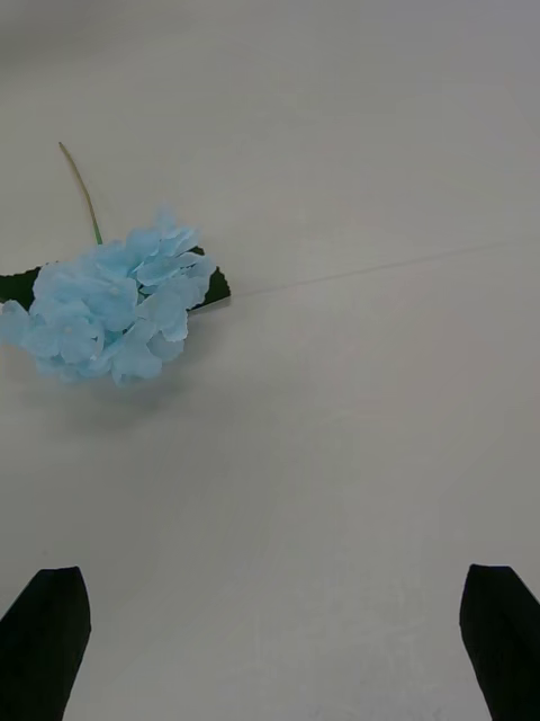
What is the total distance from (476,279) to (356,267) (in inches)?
4.00

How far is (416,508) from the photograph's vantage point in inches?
12.66

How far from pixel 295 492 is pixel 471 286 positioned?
22.5 centimetres

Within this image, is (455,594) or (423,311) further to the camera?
(423,311)

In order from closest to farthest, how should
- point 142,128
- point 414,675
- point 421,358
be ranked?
1. point 414,675
2. point 421,358
3. point 142,128

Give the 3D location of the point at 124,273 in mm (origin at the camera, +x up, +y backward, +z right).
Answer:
(56, -280, -88)

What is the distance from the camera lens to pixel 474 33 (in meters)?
0.46

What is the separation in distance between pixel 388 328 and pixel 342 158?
0.583 feet

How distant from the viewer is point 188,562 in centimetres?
32.1

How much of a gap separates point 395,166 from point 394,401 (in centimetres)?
22.6

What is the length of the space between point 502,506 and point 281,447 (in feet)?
0.54

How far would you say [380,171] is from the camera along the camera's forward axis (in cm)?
41.3

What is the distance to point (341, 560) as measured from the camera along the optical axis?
31.4 cm

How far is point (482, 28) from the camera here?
1.505ft

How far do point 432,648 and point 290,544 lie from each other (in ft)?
0.38

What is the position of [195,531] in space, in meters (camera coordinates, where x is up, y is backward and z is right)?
(-0.125, -0.327, -0.051)

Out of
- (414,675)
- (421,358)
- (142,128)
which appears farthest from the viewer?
(142,128)

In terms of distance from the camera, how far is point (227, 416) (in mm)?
351

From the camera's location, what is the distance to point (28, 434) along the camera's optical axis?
0.36 metres

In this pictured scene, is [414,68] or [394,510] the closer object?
[394,510]

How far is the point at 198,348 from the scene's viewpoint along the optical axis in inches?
14.59

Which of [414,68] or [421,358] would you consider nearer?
[421,358]

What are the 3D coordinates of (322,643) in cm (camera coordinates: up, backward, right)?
(-19.3, -30.0, 4.0)
